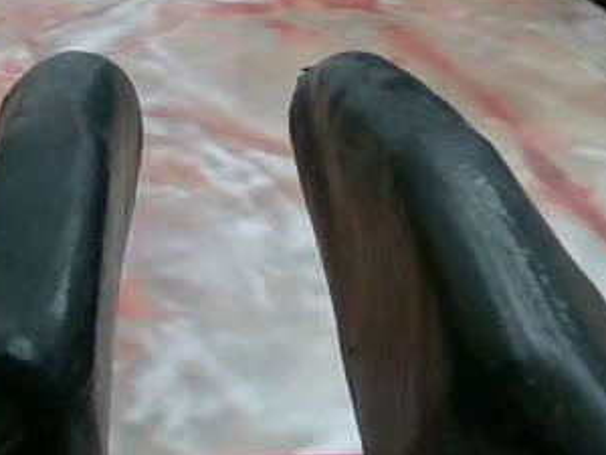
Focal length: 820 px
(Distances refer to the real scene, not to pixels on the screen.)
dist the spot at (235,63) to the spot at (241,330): 219 mm.
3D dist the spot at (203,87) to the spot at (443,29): 191 mm.
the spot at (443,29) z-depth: 532 mm.
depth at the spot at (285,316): 274 mm.
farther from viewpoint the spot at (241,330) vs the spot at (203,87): The spot at (203,87).
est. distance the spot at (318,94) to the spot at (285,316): 186 mm.
